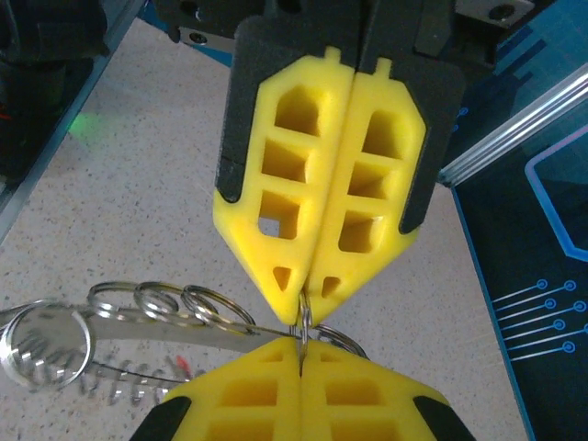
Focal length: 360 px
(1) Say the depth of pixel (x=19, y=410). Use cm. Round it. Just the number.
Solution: 25
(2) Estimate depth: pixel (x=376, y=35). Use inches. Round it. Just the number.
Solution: 3
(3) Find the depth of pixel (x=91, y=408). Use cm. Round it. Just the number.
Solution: 27
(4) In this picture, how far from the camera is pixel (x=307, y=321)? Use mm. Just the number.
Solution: 88
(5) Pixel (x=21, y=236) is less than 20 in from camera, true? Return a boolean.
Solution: true
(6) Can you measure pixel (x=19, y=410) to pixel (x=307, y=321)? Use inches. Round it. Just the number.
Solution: 11
